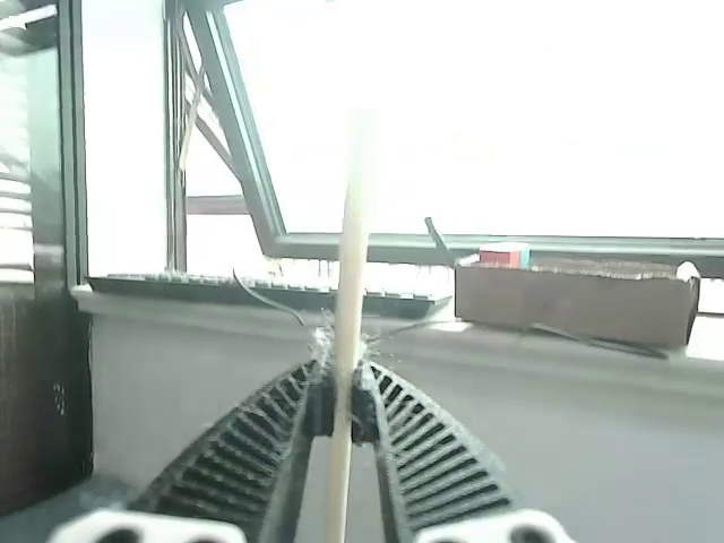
How much distance separates the camera from the point at (310,398)? Round it.
Looks like 0.11 m.

How much distance separates the camera from the point at (153,141)? Round it.
Looks like 0.79 m.

How much distance separates the camera from the point at (69,406)? Round it.
Looks like 0.73 m.

How much distance separates the camera from the point at (329,24)? Round it.
Looks like 0.80 m.

How much distance separates the camera from the point at (612,328)? Round it.
Looks like 0.39 m.

How much distance separates the camera from the point at (575,304)? Round it.
Looks like 0.40 m.

How far back from the lens is the point at (656,213)? Round it.
Depth: 0.72 m.

how far between the point at (310,398) and the point at (656,213)
Round it.
I'd say 0.74 m.

